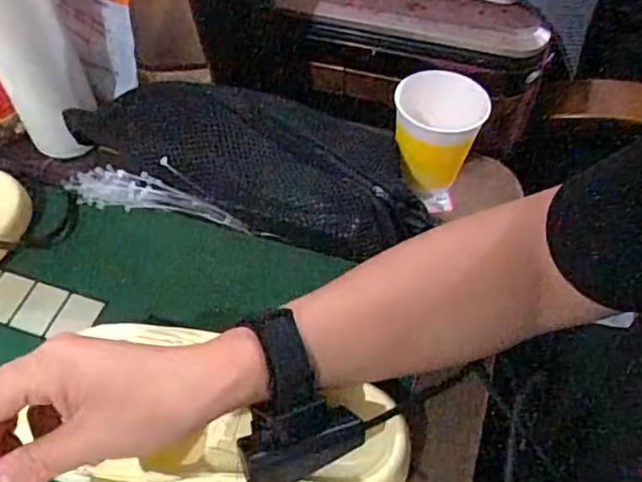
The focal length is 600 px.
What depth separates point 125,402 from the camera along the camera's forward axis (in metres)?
0.293

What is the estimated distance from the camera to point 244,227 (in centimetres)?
44.1

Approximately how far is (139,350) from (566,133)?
510 millimetres

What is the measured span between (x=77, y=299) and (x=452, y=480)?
0.298 metres

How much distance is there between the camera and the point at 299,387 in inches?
13.19

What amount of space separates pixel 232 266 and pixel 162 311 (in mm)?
62

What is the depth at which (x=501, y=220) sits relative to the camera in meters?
0.392

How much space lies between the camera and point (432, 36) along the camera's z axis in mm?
476

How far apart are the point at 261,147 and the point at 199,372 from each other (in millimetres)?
193

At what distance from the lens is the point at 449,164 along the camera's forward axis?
0.476 meters

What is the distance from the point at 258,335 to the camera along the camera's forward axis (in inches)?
12.98

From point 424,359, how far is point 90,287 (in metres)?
0.254

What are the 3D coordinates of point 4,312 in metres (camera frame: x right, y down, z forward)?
(-0.239, 0.054, 0.453)

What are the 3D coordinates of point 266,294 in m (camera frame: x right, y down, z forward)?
(-0.040, 0.039, 0.438)

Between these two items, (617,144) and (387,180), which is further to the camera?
(617,144)

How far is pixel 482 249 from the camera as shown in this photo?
0.378 meters

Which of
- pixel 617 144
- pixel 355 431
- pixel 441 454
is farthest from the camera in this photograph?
pixel 617 144

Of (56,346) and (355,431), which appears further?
(355,431)

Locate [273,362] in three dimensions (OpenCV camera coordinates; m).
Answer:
(-0.026, 0.067, 0.330)

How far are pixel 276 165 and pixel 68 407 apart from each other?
8.75 inches

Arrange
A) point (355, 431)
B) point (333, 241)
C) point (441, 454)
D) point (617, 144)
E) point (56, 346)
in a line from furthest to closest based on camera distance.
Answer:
point (617, 144)
point (333, 241)
point (441, 454)
point (355, 431)
point (56, 346)

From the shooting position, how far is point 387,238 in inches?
17.27
